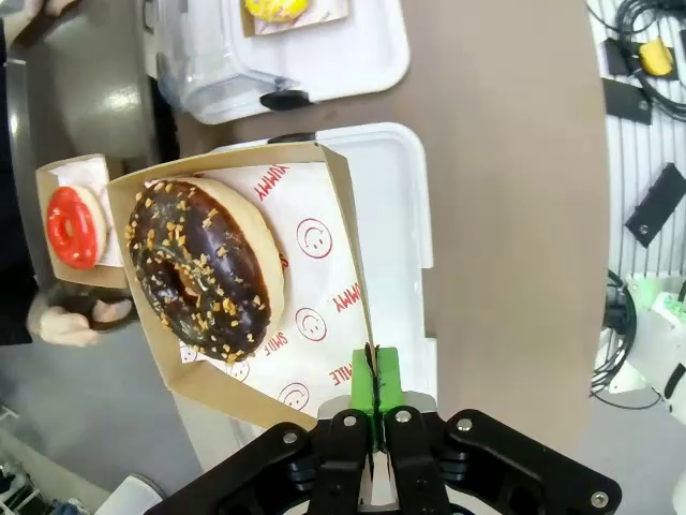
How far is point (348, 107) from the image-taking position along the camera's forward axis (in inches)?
18.08

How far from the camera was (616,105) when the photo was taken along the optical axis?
476 millimetres

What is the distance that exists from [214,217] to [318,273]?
1.92 inches

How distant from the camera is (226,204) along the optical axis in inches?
5.85

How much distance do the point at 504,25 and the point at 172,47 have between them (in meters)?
0.445

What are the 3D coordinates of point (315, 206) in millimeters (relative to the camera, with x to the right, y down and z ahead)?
(-10, -22, 153)

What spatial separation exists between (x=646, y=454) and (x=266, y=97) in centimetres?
191.7

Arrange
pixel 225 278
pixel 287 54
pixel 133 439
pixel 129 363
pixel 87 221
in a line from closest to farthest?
pixel 225 278
pixel 87 221
pixel 287 54
pixel 129 363
pixel 133 439

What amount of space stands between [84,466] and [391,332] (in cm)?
377.2

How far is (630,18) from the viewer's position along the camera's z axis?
0.419 metres

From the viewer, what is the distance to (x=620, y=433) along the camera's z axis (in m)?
1.172

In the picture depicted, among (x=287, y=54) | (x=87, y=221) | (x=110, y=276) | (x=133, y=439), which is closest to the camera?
(x=87, y=221)

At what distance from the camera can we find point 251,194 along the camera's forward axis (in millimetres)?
163

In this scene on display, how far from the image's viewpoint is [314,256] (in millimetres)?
161

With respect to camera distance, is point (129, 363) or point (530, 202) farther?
point (129, 363)

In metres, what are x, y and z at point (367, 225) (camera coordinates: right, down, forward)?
(0.032, -0.046, 0.489)

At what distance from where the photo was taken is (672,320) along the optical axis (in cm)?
47.4

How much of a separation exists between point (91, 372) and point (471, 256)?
8.529 ft

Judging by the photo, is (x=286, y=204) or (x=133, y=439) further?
(x=133, y=439)

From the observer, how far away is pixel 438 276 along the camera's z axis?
49.7 centimetres

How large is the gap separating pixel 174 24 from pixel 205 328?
49.7cm

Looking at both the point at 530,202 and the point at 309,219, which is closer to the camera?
the point at 309,219

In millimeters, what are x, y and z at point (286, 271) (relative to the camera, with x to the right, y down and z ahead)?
(-24, 4, 169)
